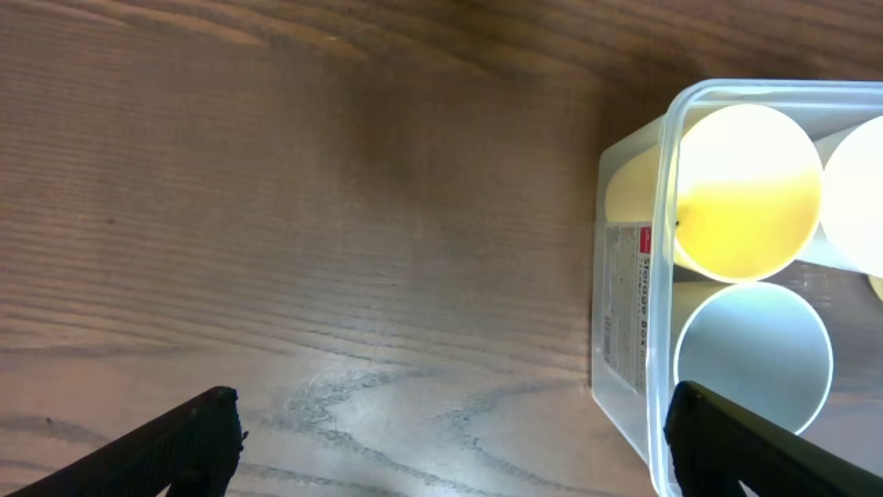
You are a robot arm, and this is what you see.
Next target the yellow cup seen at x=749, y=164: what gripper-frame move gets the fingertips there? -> 0.152 m right / 0.013 m up / 0.147 m forward
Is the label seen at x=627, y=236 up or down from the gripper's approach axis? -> down
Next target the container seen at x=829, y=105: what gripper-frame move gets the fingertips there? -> 0.169 m right / 0.043 m up / 0.132 m forward
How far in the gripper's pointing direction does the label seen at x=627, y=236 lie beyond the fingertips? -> 0.133 m
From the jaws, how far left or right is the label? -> 0.091 m right
